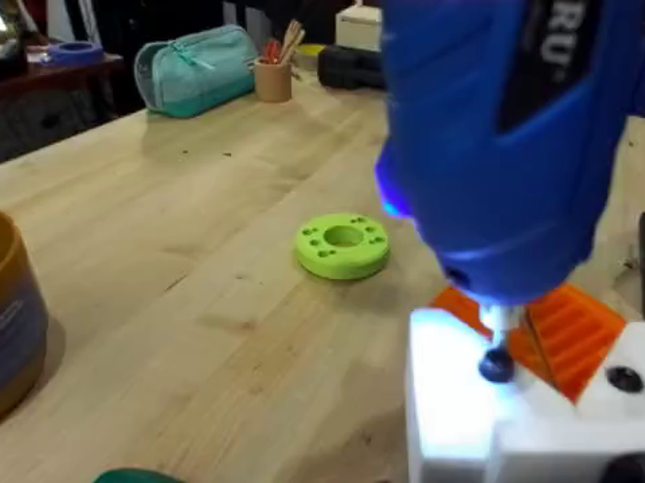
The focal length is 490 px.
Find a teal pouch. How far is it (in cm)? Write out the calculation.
Pixel: (199, 70)
Edge pixels: (189, 35), (206, 111)
Apparent span = sqrt((206 - 189)^2 + (111 - 35)^2) = 78 px
Actual span: about 11.6 cm
Depth = focal length * actual span / apparent span = 490 * 11.6 / 78 = 72.9 cm
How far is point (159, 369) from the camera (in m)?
0.34
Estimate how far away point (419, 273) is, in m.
0.46
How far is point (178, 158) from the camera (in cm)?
60.3
